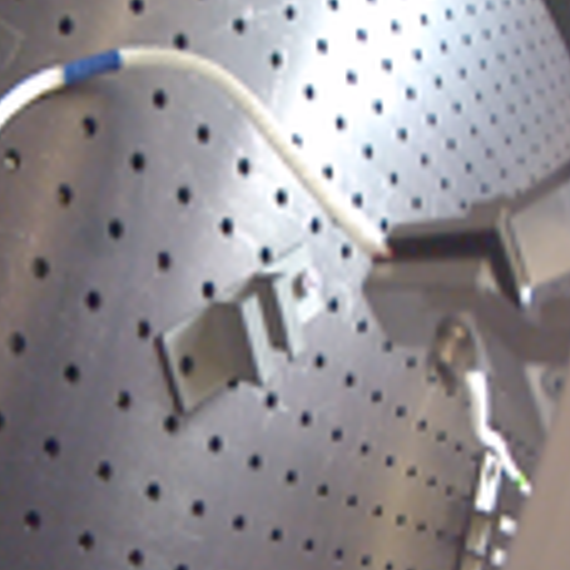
distant one of the point at [121, 200], the point at [438, 106] - The point at [438, 106].
the fixture at [240, 339] depth - 22.7 cm.
the point at [364, 101] vs the point at [27, 532] farther - The point at [364, 101].
the point at [289, 513] z-depth - 27.1 cm.
estimated depth of the point at [146, 190] - 22.2 cm.
the point at [379, 517] z-depth - 31.5 cm.
the point at [27, 532] ↔ the fixture at [240, 339] distance - 11.2 cm.
